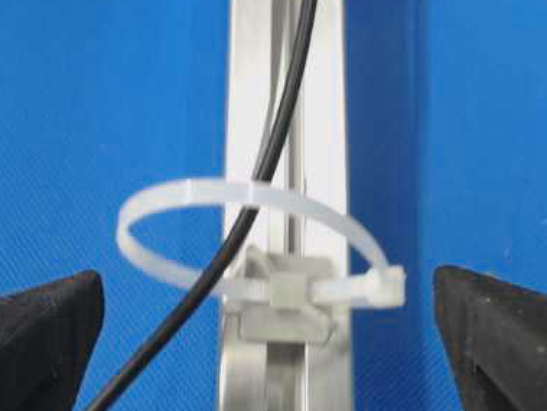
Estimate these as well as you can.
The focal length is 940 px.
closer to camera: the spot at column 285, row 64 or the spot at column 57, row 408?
spot at column 57, row 408
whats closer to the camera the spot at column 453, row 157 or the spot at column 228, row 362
spot at column 228, row 362
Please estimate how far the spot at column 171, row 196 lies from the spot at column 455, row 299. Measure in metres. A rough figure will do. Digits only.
0.05
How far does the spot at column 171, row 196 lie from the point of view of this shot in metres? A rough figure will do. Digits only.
0.16
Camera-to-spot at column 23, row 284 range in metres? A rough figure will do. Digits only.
0.23
